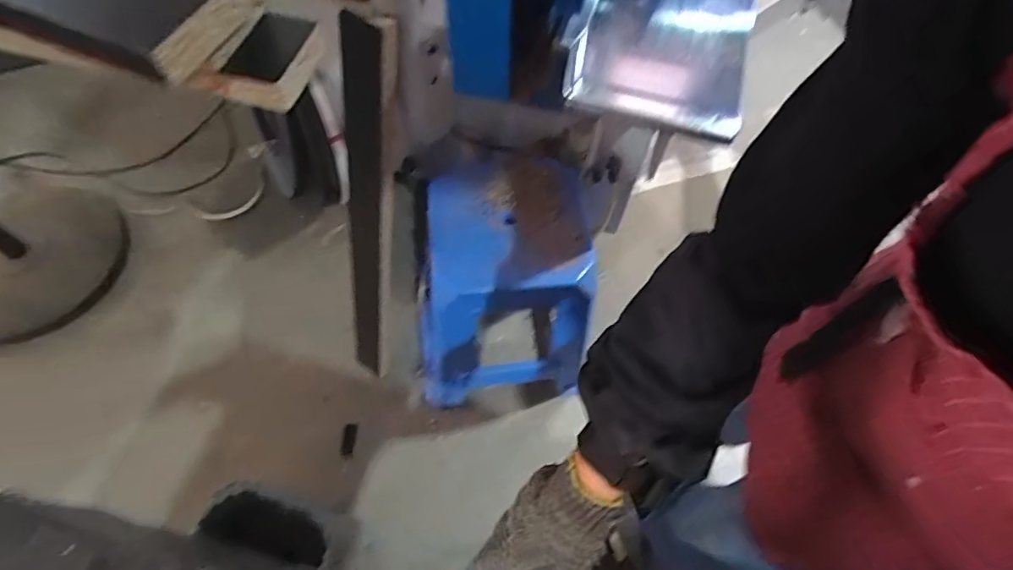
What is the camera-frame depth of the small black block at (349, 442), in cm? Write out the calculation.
Edges: (352, 422), (345, 458)
Actual size across the view ≈ 7.4 cm
Size in the image = √((352 - 345)² + (458 - 422)²) = 37 px
Focal length ≈ 530 px
Depth = focal length × actual size / size in the image = 530 × 7.4 / 37 = 106.0 cm
